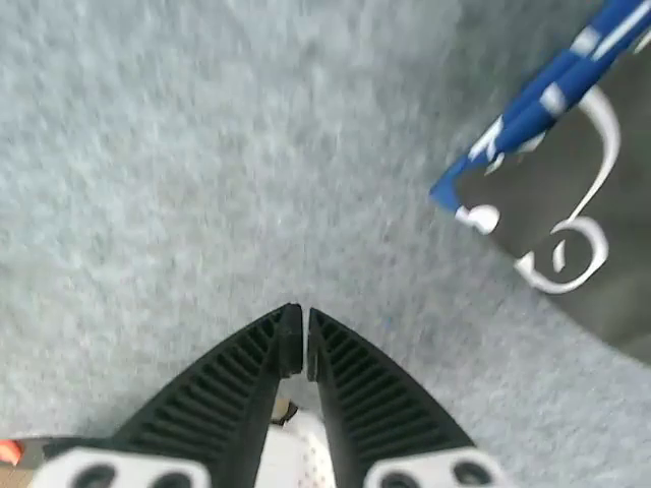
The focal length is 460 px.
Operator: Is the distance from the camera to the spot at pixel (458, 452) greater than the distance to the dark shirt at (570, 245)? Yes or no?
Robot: no
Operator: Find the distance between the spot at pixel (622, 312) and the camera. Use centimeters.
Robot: 17.3 cm
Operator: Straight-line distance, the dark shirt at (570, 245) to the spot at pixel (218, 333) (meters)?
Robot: 0.166 m
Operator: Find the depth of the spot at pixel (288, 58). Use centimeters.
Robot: 16.3 cm
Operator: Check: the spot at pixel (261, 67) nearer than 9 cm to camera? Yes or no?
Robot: no
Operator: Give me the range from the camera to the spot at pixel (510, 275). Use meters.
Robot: 0.207 m
